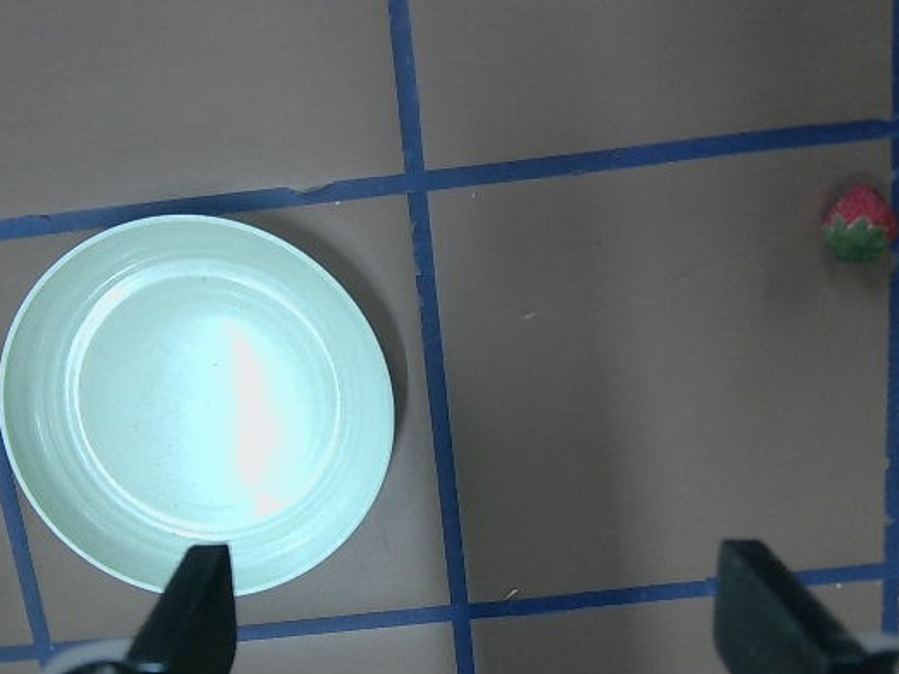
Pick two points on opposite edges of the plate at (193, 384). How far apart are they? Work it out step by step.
Physical span ≈ 19.8 cm
Edges: (0, 404), (392, 404)
Apparent span = 392 − 0 = 392 px
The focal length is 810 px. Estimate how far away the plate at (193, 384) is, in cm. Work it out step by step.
Distance = focal length × physical span / apparent span = 810 × 19.8 / 392 = 40.9 cm
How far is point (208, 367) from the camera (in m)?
0.418
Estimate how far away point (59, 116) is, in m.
0.397
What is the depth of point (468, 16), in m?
0.385
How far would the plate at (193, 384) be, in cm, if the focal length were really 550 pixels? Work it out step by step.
Distance = focal length × physical span / apparent span = 550 × 19.8 / 392 = 27.8 cm
